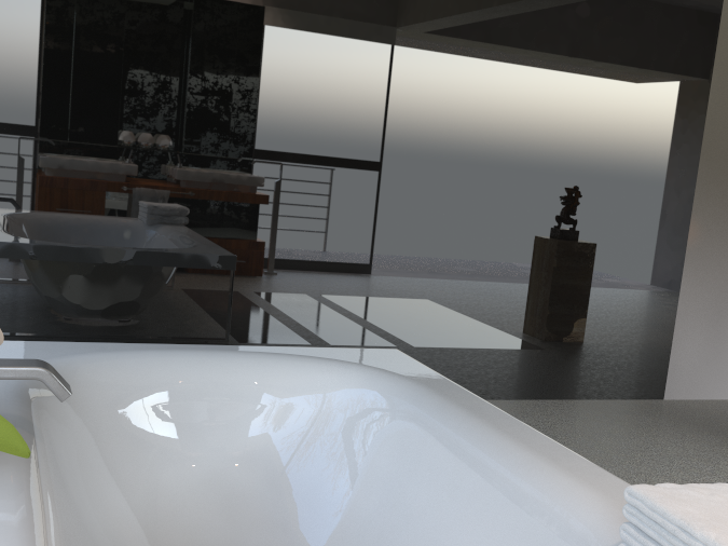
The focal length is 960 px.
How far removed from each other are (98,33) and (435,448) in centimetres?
232

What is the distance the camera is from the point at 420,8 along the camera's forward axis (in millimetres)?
4273

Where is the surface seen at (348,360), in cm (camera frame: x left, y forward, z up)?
(5, 292, -27)

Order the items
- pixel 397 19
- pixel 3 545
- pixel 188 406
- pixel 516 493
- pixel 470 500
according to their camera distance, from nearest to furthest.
pixel 3 545
pixel 516 493
pixel 470 500
pixel 188 406
pixel 397 19

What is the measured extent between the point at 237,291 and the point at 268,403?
1.41 meters

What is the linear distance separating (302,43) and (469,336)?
1574 mm

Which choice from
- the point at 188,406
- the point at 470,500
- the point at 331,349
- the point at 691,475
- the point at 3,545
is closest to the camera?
the point at 3,545

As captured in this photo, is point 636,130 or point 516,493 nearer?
point 516,493

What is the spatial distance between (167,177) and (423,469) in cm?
205

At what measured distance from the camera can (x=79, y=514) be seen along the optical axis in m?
2.26

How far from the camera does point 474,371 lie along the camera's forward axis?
4.64 metres

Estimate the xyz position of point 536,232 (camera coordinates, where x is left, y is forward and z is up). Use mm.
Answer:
(-843, 4650, 197)

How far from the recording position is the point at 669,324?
5.02m

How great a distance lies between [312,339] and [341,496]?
171 centimetres

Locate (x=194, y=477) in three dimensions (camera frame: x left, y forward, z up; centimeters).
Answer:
(48, 271, -58)

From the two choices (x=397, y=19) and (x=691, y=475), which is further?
(x=397, y=19)

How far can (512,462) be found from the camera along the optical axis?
2.12m

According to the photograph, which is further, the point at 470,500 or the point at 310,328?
the point at 310,328

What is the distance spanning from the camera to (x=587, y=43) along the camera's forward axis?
15.1 feet

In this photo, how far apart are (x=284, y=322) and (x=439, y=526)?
212 cm

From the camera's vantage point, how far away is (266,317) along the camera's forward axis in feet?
13.9

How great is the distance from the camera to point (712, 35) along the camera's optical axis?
484 cm

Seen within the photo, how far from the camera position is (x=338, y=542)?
8.36ft
